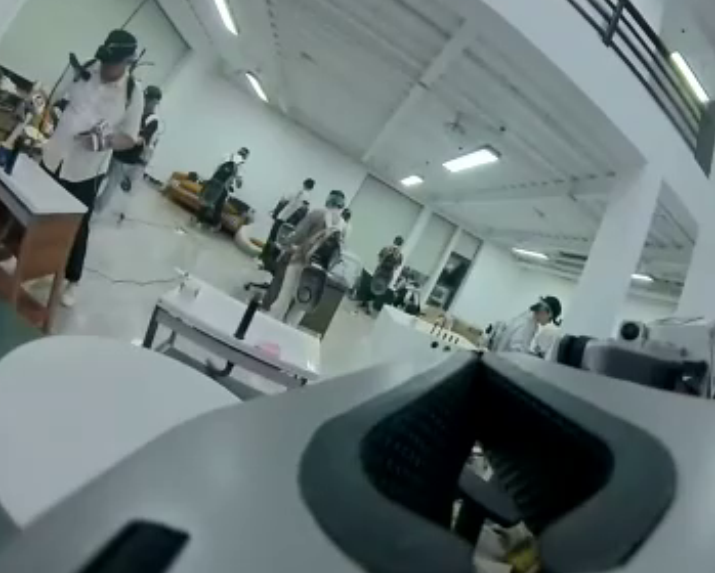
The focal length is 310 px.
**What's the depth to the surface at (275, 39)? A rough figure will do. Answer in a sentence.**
The camera's distance to the surface at (275, 39) comes out to 3.2 m.

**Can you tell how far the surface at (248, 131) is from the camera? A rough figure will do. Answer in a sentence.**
Seen from the camera, the surface at (248, 131) lies at a depth of 5.2 m.

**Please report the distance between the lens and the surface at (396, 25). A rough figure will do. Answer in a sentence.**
From where the picture was taken, the surface at (396, 25) is about 1.8 m away.

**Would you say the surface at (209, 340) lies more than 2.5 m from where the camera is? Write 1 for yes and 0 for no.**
0

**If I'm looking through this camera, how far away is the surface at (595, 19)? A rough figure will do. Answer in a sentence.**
The photo places the surface at (595, 19) at a depth of 1.2 m.

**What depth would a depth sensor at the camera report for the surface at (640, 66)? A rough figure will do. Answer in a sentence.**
Relative to the camera, the surface at (640, 66) sits at a depth of 1.3 m.

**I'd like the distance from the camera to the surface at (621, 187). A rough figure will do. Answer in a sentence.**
The photo places the surface at (621, 187) at a depth of 1.4 m.

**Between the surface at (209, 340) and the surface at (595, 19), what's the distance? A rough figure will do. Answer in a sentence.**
Between the surface at (209, 340) and the surface at (595, 19), the distance is 2.9 m.

